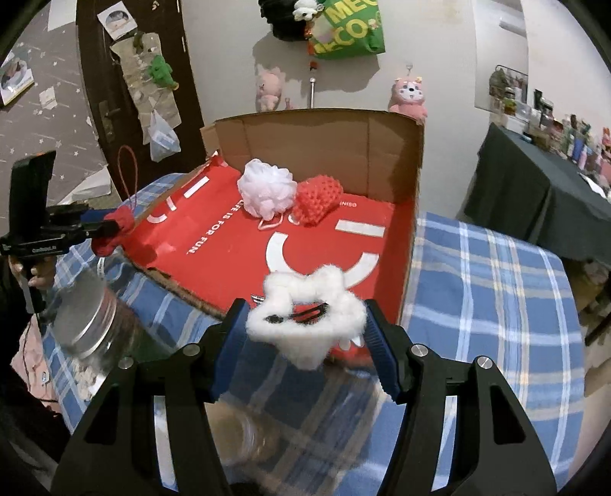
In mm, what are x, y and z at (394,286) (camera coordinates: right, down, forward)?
(82, 39, 200)

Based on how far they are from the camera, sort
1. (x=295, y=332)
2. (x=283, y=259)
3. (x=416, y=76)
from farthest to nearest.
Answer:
1. (x=416, y=76)
2. (x=283, y=259)
3. (x=295, y=332)

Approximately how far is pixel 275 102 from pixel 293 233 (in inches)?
44.75

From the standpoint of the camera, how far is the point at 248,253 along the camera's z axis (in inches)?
11.51

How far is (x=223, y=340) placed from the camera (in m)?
0.08

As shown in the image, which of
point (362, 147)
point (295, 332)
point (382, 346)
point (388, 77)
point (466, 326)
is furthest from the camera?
point (388, 77)

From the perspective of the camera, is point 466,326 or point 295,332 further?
point 466,326

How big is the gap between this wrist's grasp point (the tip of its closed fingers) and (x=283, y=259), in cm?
15.3

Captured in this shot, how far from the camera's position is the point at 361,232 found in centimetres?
30.3

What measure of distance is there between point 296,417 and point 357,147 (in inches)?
12.95

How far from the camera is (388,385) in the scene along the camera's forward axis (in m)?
0.07

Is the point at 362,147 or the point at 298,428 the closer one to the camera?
the point at 298,428

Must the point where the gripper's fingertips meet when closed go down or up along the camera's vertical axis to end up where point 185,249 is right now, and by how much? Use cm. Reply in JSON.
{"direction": "up", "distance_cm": 2.8}

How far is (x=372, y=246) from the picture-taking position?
0.28 m

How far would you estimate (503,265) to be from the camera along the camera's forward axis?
0.730 feet

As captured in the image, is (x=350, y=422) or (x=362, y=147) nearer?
(x=350, y=422)

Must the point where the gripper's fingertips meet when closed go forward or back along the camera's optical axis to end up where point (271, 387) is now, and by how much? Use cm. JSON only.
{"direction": "forward", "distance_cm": 3.9}

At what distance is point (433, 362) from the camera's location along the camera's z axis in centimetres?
6.6

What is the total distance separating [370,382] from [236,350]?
0.418ft

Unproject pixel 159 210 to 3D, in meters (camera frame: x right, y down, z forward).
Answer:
(-0.230, -0.053, 0.324)

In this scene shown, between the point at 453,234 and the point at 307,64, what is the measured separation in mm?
1182

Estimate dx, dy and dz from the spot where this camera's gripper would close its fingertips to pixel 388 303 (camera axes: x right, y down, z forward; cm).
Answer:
(7.2, 1.5, 5.9)

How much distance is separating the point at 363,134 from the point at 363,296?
0.21 metres

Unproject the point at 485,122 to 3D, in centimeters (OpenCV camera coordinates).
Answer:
(87.9, -58.5, 76.6)

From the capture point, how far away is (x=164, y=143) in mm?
1132

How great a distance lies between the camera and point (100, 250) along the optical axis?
200mm
